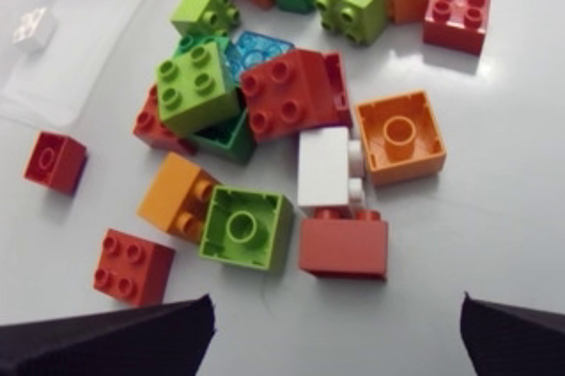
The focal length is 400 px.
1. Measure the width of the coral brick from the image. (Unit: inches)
0.8 inches
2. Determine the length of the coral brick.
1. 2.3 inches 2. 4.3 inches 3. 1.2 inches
3
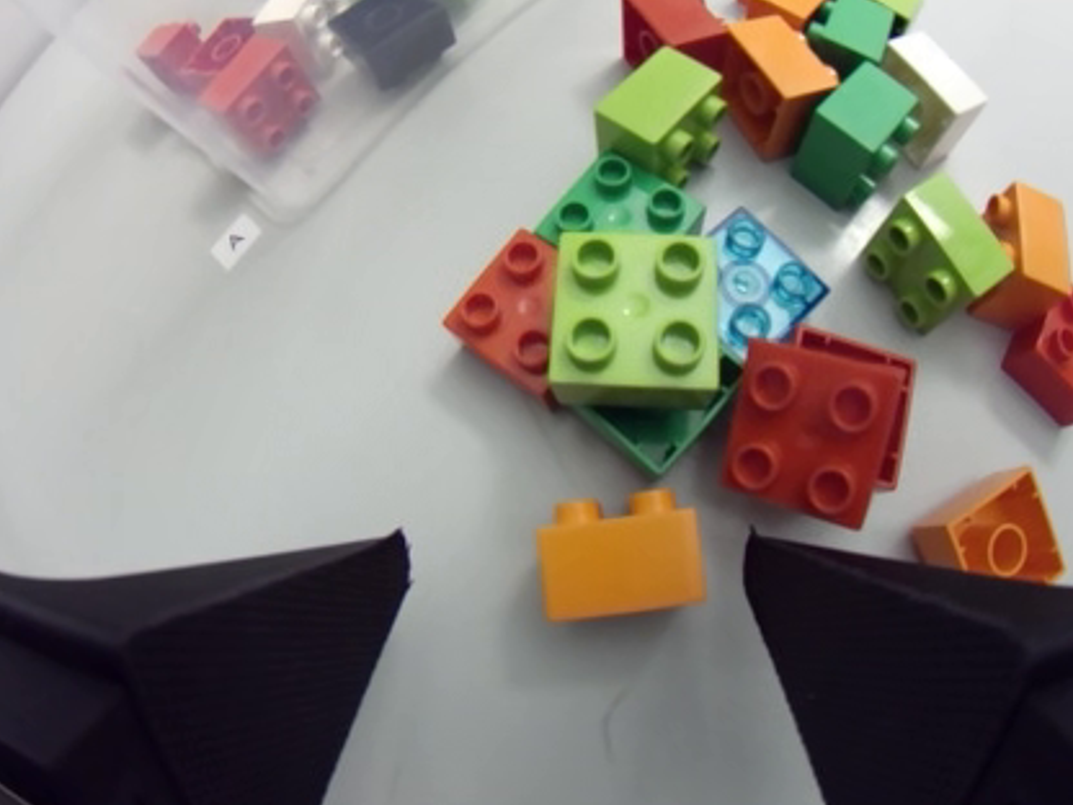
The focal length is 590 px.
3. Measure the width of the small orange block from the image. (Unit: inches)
0.8 inches
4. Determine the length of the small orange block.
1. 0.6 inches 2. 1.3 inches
2
